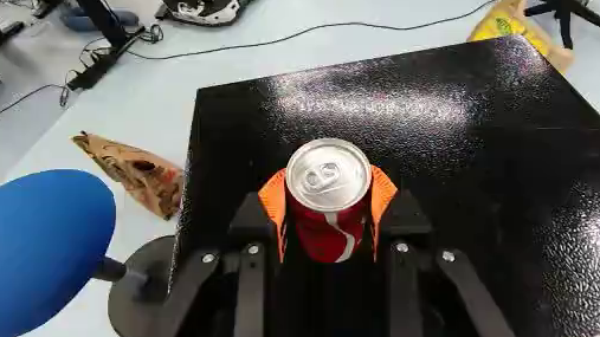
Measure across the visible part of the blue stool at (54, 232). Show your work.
Physical span ≈ 27.5 cm
Edge pixels: (54, 315), (55, 171)
Span in the image = √((55 - 54)² + (315 - 171)²) = 144 px
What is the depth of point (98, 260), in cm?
50.6
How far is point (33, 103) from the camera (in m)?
1.611
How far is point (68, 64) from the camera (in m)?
1.808
